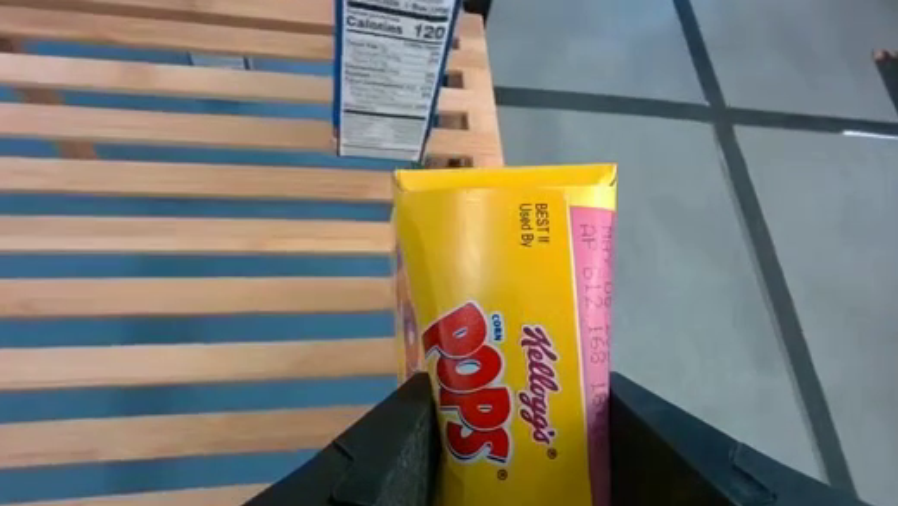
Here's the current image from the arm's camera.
Please report the left/right offset of the yellow box at pixel x=505, y=361 from the gripper. Answer in cm. Count right as positive.
-0.6

From the camera, how far is the yellow box at pixel x=505, y=361 in cm?
9.2

In the wrist cam, what up/down offset separates the end effector's pointing axis from the yellow box at pixel x=505, y=361 in cm? Positive means down.
-1.5

